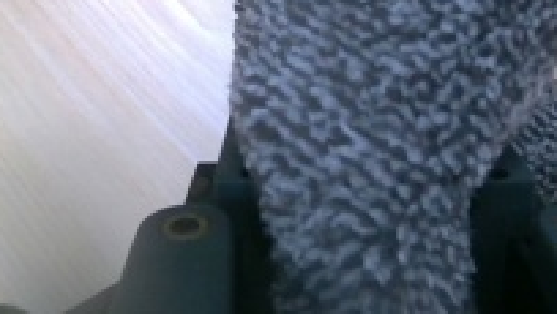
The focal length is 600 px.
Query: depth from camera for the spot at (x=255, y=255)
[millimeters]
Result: It's roughly 80 mm from the lens.
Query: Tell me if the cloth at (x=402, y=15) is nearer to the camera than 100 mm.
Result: Yep
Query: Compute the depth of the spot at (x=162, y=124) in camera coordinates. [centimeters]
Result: 17.9 cm.
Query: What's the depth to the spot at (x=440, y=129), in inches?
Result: The depth is 2.8 in.
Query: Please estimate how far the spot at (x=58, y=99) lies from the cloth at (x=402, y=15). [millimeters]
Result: Roughly 139 mm.
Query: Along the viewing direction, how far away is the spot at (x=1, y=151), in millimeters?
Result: 179 mm, roughly.
